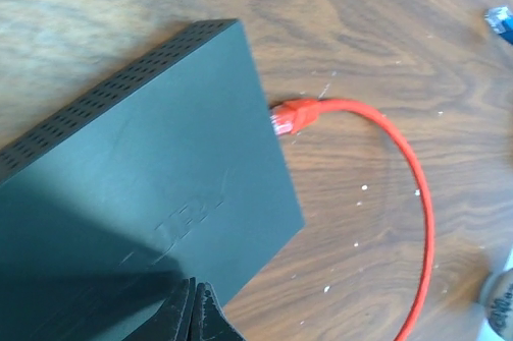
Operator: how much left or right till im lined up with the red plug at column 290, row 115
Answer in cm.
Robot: Looks like 4.2 cm to the right.
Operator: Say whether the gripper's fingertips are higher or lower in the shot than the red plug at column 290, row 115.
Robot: The gripper's fingertips are lower in the shot.
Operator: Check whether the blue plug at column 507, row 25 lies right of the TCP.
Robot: Yes
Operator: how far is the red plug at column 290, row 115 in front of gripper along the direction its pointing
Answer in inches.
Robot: Around 3.0 in to go.
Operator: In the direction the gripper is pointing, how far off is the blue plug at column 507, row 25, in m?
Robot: Roughly 0.218 m ahead of the tips.
